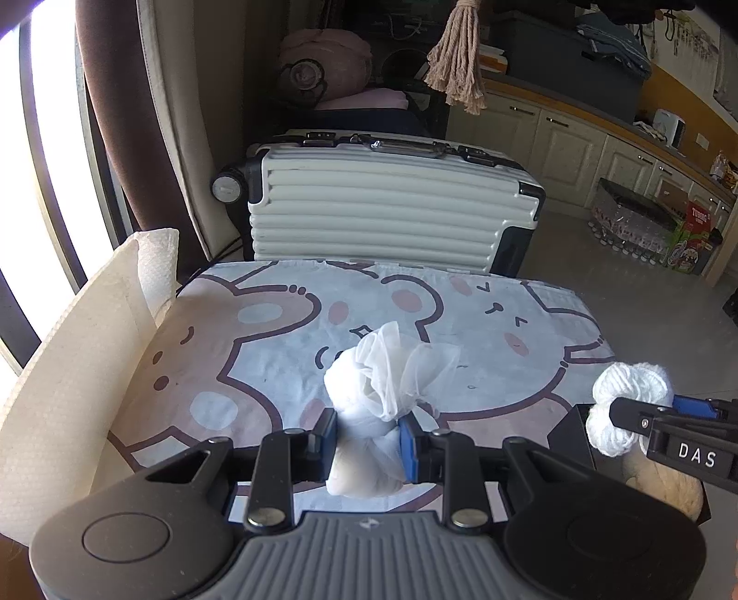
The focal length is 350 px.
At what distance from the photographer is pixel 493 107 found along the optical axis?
1.027 meters

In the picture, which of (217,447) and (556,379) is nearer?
(217,447)

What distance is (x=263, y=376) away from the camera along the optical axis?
0.403m

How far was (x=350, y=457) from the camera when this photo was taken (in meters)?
0.145

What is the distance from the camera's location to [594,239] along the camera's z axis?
47.57 inches

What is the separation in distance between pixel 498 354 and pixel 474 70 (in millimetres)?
380

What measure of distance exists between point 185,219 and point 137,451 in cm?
35.6

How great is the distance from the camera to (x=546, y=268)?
3.207 ft

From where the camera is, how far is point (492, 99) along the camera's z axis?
3.281ft

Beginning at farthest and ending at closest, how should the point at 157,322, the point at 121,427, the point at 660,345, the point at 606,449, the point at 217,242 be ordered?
the point at 660,345
the point at 217,242
the point at 157,322
the point at 121,427
the point at 606,449

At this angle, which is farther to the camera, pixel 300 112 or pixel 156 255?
pixel 300 112

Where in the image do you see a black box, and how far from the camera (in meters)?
[570, 432], 0.318 meters

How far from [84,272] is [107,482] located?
0.315 m

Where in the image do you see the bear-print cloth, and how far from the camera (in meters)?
(258, 333), 0.454 meters

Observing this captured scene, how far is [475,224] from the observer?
523mm

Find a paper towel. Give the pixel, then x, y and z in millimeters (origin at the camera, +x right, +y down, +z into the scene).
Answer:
(83, 360), at (-308, 26, 279)

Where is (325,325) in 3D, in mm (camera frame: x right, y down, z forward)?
(-58, -16, 470)

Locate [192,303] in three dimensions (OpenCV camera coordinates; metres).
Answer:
(-0.277, -0.054, 0.493)

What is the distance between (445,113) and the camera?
1067 millimetres

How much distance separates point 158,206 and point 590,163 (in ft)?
5.149
